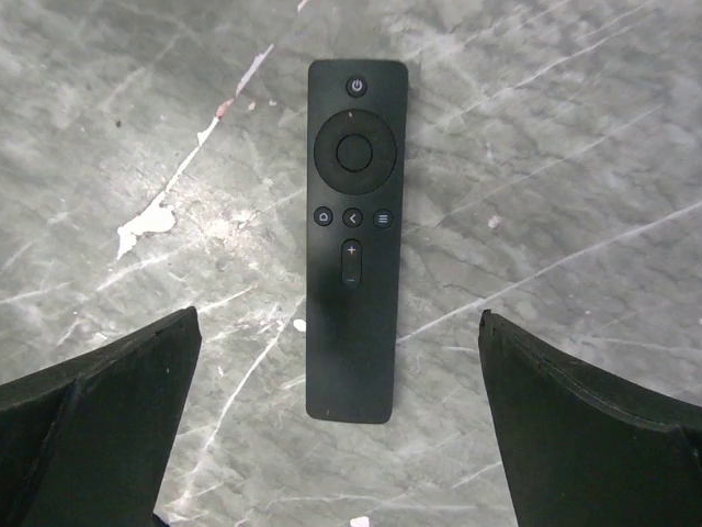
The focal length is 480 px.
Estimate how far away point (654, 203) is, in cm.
19.1
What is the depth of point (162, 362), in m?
0.122
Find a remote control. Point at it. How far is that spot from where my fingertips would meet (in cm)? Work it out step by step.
Where the fingertips would meet: pixel (336, 321), depth ≈ 14.9 cm
Remote control: pixel (358, 88), depth ≈ 17.8 cm
Ahead = object depth - fingertip depth = 17.8 - 14.9 = 2.9 cm
Right of the fingertips ≈ 0.7 cm
Down from the fingertips ≈ -8.3 cm
Total distance = √(ahead² + right² + down²) = √(2.9² + 0.7² + (-8.3)²) = 8.8 cm
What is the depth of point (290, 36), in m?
0.190
